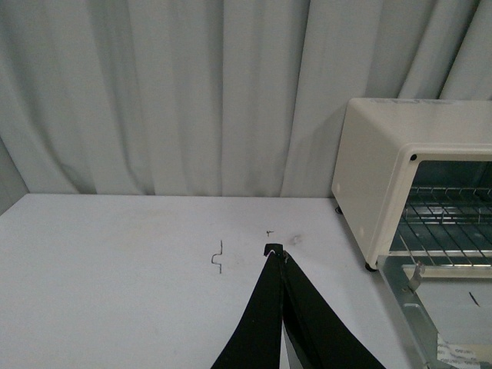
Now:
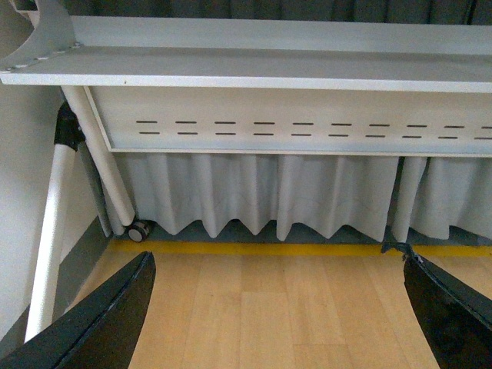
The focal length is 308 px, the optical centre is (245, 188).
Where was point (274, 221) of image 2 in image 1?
hidden
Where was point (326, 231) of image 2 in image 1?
hidden
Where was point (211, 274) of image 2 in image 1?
hidden
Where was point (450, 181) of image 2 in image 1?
hidden
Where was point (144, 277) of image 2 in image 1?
on the gripper
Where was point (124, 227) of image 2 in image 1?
hidden
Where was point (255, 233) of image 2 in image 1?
hidden
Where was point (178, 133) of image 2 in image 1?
hidden
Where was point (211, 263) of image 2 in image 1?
hidden
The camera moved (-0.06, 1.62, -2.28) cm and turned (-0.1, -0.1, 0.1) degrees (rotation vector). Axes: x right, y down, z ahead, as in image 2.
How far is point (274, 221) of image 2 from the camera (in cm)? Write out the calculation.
Match in image 1: hidden, so can't triangulate
Estimated depth ~ 96.3 cm
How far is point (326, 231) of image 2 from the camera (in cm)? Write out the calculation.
Match in image 1: hidden, so can't triangulate
Estimated depth ~ 89.6 cm
